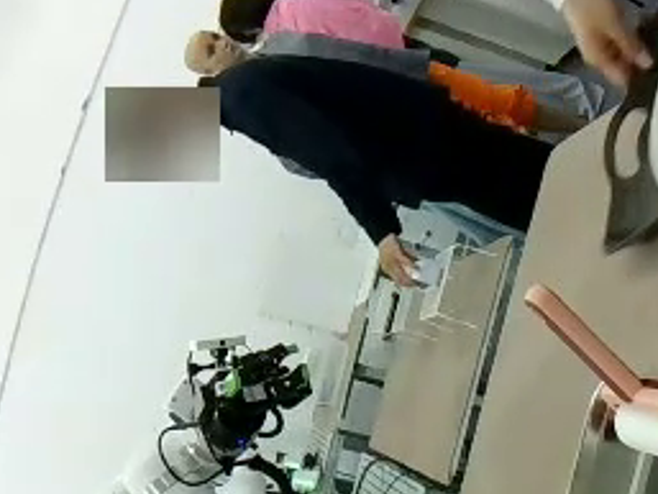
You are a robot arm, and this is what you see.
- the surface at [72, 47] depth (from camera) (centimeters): 412.2
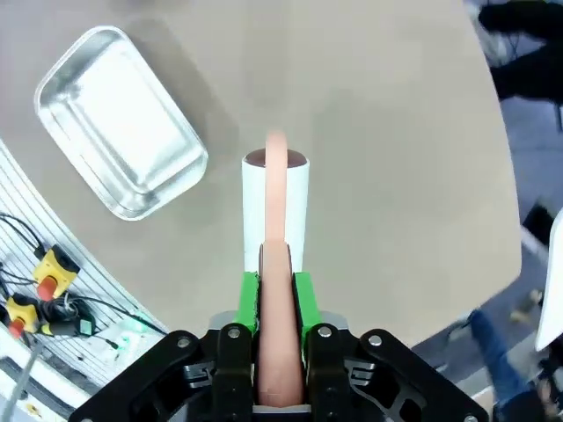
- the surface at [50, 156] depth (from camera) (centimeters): 32.3
